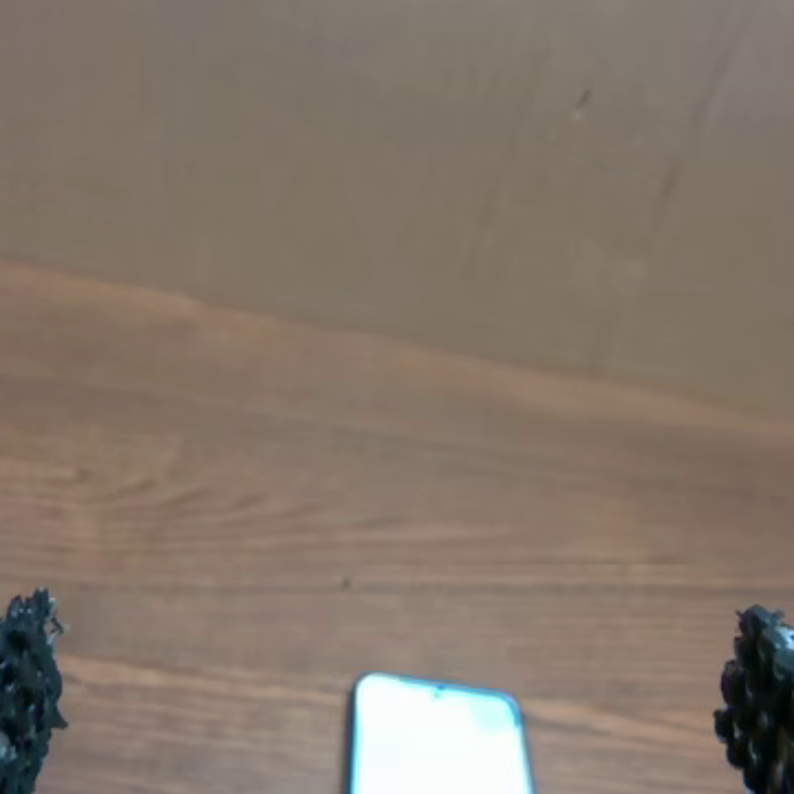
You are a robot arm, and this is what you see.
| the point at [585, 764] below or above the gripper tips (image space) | below |
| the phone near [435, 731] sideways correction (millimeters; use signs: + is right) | 15 |
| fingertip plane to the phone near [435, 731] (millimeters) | 145 |
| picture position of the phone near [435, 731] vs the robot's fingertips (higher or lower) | lower |
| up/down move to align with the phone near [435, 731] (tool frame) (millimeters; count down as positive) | 195 |
